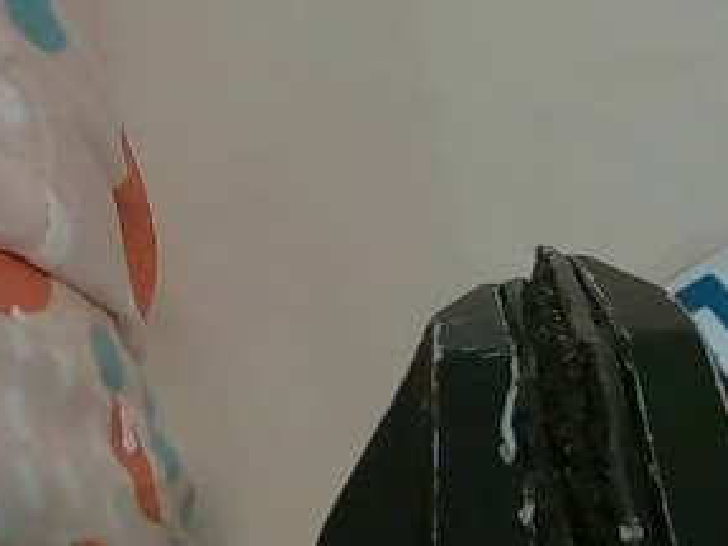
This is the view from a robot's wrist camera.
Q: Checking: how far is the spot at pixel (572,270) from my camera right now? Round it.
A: 0.09 meters.
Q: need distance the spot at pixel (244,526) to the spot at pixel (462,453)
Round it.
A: 0.20 meters.
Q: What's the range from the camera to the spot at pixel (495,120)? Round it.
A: 0.30 meters.
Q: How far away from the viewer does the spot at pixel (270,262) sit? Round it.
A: 0.29 meters.
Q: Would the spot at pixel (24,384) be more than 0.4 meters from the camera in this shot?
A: No.
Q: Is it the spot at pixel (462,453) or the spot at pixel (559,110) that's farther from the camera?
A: The spot at pixel (559,110).
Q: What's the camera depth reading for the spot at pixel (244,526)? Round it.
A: 0.26 meters.
